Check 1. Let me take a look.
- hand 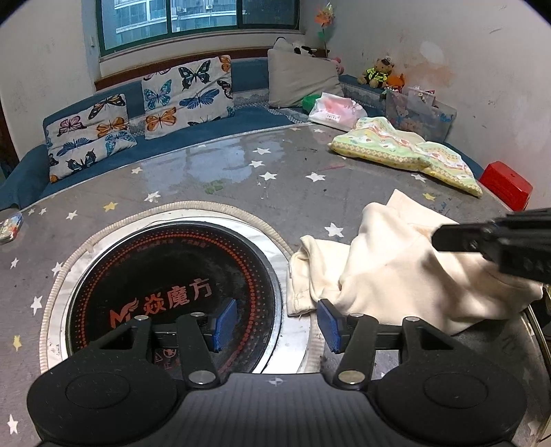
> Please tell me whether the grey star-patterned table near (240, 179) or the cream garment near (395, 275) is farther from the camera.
grey star-patterned table
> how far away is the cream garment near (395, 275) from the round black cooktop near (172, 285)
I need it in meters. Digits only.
0.216
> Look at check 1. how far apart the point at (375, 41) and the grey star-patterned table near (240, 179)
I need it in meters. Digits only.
2.039
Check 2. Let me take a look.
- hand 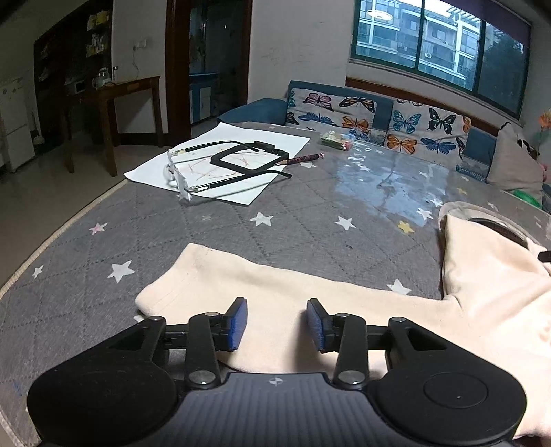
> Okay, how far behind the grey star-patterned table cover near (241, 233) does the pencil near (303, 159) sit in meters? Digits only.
0.154
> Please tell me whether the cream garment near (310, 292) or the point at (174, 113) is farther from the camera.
point at (174, 113)
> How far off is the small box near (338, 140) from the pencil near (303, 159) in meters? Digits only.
0.134
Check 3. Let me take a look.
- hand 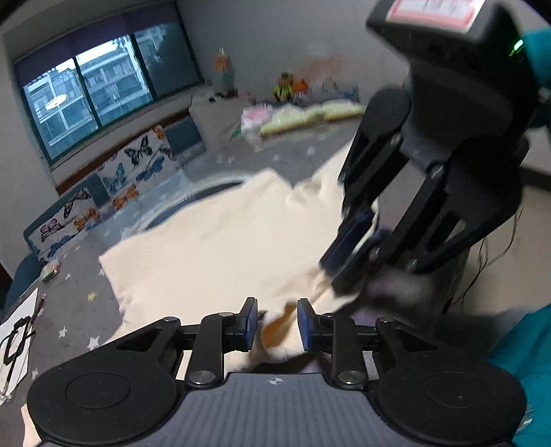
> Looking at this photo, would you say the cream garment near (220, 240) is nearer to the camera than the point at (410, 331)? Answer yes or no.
No.
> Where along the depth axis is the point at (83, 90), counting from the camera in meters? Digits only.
1.783
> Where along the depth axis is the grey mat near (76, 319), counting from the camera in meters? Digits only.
0.272
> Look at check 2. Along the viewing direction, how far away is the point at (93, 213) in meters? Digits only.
0.260
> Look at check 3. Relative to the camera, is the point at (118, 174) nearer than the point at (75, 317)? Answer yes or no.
No.
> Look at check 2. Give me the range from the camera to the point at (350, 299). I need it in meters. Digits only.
0.179
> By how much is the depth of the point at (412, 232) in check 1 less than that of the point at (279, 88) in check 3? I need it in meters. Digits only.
1.809
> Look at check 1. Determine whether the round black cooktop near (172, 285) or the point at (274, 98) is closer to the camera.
round black cooktop near (172, 285)
